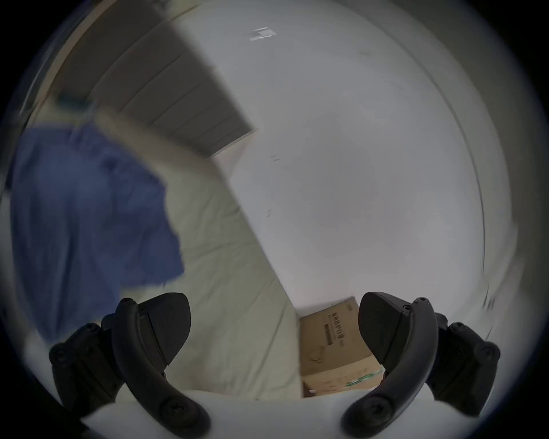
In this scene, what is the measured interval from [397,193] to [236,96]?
58.12 inches

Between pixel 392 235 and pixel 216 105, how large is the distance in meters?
1.463

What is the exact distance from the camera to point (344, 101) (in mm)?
975

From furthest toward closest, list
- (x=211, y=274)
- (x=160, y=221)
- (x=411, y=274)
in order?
(x=411, y=274)
(x=211, y=274)
(x=160, y=221)

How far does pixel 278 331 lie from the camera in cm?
79.3

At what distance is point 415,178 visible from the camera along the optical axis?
3.286 feet

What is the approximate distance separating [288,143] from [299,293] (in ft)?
3.772

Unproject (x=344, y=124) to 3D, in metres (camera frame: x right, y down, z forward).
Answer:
(0.516, -0.712, 1.006)

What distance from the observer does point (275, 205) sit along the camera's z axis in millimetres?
1131

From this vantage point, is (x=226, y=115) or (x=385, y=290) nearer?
(x=226, y=115)

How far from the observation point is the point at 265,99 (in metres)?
1.016

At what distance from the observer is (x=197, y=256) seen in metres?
0.458

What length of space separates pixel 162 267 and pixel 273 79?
143.2cm

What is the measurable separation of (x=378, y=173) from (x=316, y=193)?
0.520 m

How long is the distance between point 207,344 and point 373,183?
1.310 m

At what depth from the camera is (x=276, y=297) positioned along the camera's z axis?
1029 mm

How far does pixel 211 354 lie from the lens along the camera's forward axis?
1.008 feet

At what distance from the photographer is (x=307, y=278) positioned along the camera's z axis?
119.1cm

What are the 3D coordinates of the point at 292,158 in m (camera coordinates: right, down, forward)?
(0.123, -0.430, 1.075)

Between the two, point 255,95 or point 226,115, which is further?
point 255,95

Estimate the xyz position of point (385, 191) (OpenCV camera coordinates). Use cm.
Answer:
(84.4, -22.1, 104.7)

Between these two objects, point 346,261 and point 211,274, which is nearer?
point 211,274

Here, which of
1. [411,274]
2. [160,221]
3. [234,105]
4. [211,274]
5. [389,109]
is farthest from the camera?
[411,274]
